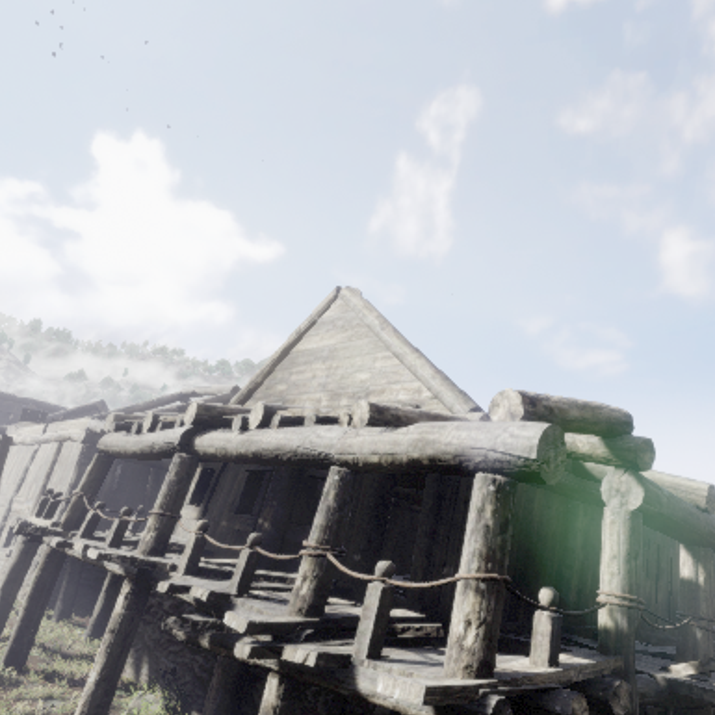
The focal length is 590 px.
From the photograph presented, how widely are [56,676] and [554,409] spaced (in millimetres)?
12148

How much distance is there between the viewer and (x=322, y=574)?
22.0ft

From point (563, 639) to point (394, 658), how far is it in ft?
12.6

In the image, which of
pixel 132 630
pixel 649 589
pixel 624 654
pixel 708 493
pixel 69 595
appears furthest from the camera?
pixel 69 595

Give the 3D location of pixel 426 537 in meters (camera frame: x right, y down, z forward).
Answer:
(1.05, 2.69, 8.51)

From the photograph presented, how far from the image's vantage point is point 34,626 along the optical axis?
42.0 feet

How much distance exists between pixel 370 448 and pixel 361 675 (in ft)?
7.84

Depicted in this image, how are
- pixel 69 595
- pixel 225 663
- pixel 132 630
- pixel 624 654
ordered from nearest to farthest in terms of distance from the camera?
pixel 624 654 → pixel 132 630 → pixel 225 663 → pixel 69 595

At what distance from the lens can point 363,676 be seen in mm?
5323

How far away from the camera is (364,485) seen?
10162mm

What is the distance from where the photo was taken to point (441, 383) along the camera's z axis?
32.1ft

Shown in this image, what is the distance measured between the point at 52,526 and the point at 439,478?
909 cm

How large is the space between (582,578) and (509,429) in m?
5.49

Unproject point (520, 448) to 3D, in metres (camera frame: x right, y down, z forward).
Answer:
(1.52, 0.86, 5.27)

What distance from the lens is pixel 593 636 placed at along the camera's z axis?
9399 millimetres

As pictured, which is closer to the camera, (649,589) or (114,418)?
(649,589)

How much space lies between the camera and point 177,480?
10.2 m

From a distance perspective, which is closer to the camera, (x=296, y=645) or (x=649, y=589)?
(x=296, y=645)

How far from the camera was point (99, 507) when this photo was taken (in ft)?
40.3

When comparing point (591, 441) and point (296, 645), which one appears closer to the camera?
point (296, 645)

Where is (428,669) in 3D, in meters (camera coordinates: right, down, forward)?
(0.66, 2.87, 5.20)

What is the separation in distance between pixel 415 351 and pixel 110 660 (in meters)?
6.89

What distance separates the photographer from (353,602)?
28.8ft
